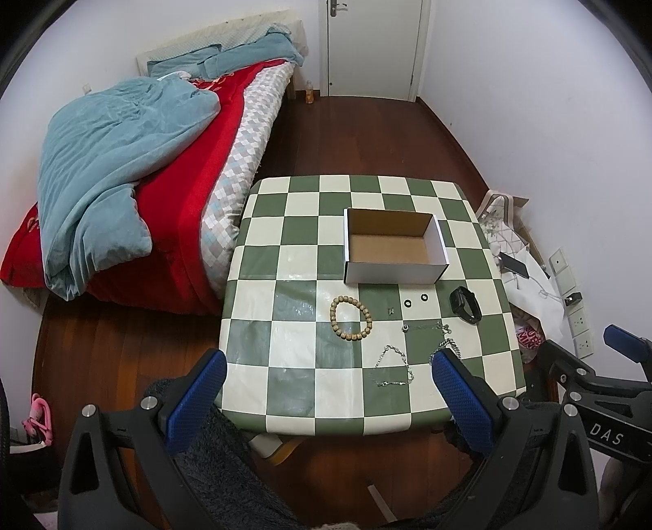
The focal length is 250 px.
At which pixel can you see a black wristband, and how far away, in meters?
[465, 305], 0.430 meters

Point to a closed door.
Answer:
[373, 45]

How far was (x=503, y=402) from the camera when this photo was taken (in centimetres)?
6.3

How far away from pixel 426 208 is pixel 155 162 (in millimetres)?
746

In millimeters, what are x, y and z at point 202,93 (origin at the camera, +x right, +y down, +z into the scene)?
(-494, -720, 693)

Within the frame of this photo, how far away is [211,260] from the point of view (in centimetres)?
52.3

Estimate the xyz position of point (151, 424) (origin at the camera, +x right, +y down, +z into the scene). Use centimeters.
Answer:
(-5.5, 4.6, 5.3)

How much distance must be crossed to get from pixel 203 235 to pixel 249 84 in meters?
1.08

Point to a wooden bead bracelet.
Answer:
(351, 318)

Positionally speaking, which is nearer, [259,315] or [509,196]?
[259,315]

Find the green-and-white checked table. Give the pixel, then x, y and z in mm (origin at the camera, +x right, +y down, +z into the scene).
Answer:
[285, 334], at (-71, 97, 408)

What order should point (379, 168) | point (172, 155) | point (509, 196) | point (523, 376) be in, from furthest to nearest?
point (379, 168), point (509, 196), point (172, 155), point (523, 376)

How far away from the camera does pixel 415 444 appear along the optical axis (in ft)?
2.16

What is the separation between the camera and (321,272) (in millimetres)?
468

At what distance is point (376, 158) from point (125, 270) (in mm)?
1393

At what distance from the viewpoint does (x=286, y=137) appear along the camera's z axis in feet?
4.96

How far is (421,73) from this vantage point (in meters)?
1.65

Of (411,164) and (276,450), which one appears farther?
(411,164)

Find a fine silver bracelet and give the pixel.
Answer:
[393,366]

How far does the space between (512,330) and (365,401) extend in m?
0.33

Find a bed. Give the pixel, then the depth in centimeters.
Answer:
(135,171), 47.6 centimeters

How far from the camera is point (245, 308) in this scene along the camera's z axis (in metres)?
0.43

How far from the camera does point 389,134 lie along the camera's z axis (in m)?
1.55
